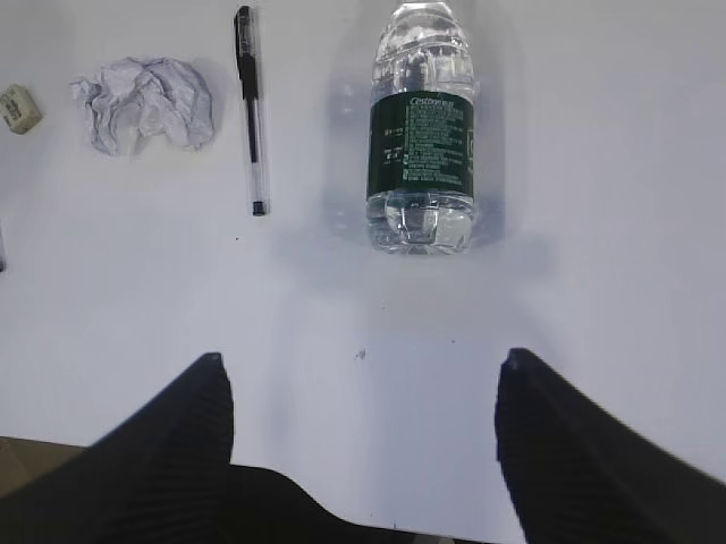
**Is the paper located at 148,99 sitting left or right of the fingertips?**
Left

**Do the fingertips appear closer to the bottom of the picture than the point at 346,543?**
No

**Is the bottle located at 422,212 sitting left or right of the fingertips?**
Right

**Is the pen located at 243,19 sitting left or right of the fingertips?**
Left

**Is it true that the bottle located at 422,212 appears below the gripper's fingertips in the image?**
No

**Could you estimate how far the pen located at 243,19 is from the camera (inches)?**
15.3 inches

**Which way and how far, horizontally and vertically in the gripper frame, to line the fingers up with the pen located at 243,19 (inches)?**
2.9 inches left, 2.3 inches up

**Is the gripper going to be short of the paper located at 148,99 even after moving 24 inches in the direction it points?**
No

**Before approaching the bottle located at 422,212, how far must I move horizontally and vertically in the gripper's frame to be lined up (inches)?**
1.4 inches right, 1.1 inches down

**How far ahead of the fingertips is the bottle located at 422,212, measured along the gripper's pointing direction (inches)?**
6.8 inches

